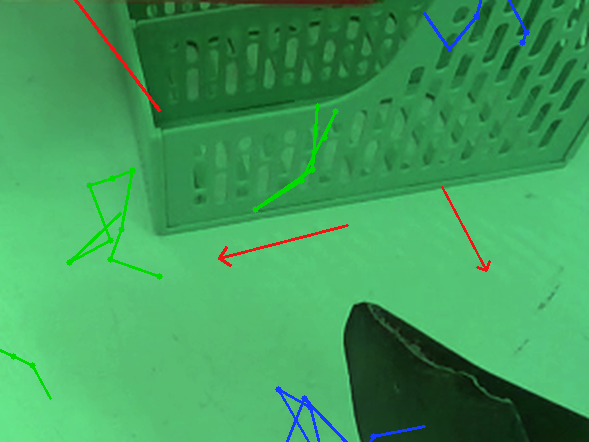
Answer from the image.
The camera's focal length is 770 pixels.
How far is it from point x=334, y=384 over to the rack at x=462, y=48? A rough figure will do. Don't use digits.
one hundred seventy-seven millimetres
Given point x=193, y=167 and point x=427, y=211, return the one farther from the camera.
point x=427, y=211
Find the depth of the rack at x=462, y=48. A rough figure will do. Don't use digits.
three hundred eighty-four millimetres
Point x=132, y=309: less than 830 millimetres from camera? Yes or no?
yes
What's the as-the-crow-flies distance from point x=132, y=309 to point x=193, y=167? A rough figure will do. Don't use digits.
eighty-five millimetres
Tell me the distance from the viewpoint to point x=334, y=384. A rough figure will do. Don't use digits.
four hundred four millimetres
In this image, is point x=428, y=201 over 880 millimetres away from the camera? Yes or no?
no
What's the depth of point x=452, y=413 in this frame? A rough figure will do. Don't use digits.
one hundred two millimetres
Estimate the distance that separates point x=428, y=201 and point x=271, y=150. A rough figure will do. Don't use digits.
one hundred sixteen millimetres
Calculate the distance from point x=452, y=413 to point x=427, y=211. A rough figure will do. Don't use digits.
three hundred seventy-six millimetres
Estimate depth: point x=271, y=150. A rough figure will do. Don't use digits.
four hundred nine millimetres
